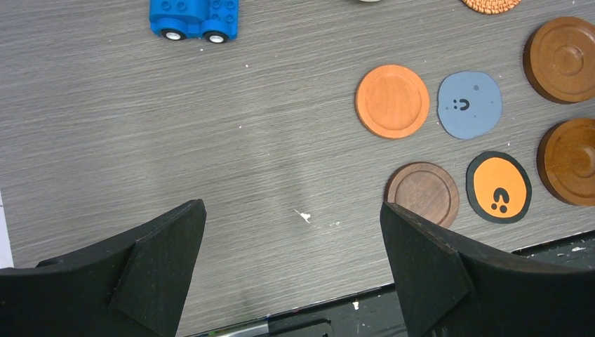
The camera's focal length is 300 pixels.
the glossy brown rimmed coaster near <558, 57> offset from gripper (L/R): Right: 335 mm
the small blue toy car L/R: Left
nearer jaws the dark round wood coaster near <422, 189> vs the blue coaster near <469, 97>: The dark round wood coaster
